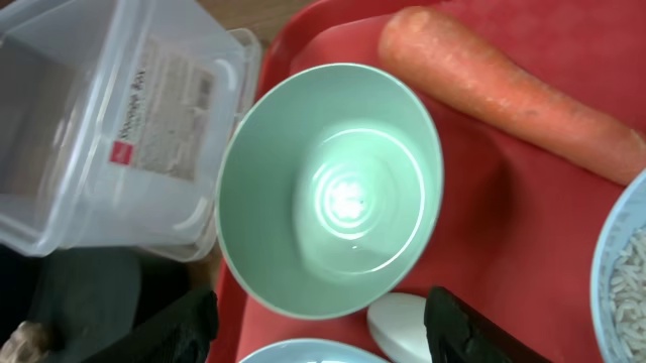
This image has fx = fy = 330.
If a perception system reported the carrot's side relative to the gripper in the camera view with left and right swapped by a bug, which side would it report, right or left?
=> left
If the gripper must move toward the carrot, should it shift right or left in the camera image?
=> right
